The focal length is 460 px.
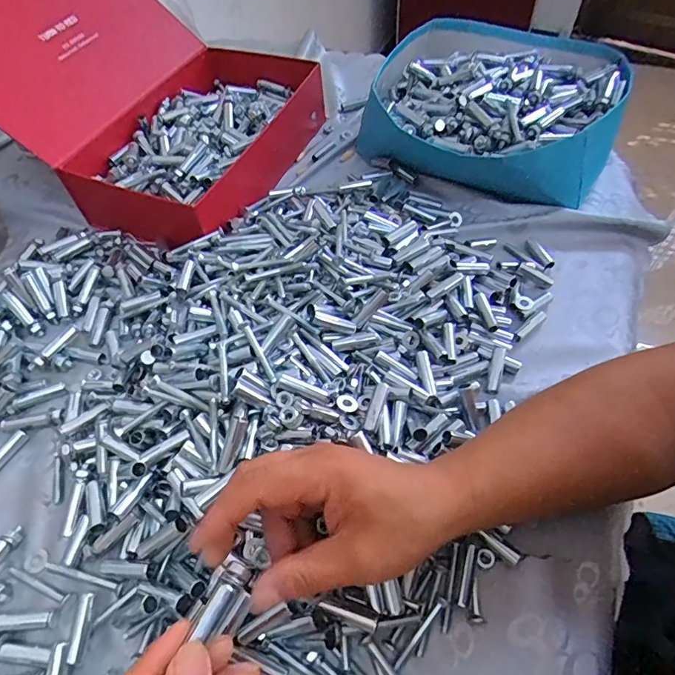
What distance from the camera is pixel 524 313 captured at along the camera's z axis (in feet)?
1.436

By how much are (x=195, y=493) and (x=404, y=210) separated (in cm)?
36.7

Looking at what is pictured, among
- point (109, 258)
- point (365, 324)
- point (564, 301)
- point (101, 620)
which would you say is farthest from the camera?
point (109, 258)

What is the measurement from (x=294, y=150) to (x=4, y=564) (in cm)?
52.1

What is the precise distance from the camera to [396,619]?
0.293 m

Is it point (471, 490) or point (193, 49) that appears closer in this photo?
point (471, 490)

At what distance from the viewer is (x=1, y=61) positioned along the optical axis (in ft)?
1.589

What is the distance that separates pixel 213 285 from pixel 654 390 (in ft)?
1.144

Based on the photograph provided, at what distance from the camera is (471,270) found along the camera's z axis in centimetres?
45.2

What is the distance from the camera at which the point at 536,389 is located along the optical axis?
1.312 feet

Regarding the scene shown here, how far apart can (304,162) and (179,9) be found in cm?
35.3

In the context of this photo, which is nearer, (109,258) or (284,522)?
(284,522)

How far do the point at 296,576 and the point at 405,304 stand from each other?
25.5 cm

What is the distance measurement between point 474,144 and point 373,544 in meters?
0.410

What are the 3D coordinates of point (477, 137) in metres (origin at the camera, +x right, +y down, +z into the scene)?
(0.146, -0.209, 0.483)

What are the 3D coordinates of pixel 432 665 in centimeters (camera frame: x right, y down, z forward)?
(6.0, 20.7, 29.1)

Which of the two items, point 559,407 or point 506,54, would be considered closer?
point 559,407

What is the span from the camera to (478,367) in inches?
16.00

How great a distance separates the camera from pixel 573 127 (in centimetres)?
48.5

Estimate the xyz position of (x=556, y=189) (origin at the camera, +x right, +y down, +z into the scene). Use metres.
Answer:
(0.235, -0.159, 0.497)

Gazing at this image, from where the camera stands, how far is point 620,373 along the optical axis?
0.321m

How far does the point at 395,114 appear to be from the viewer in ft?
1.667

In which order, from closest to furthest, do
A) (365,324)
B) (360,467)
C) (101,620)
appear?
(360,467)
(101,620)
(365,324)
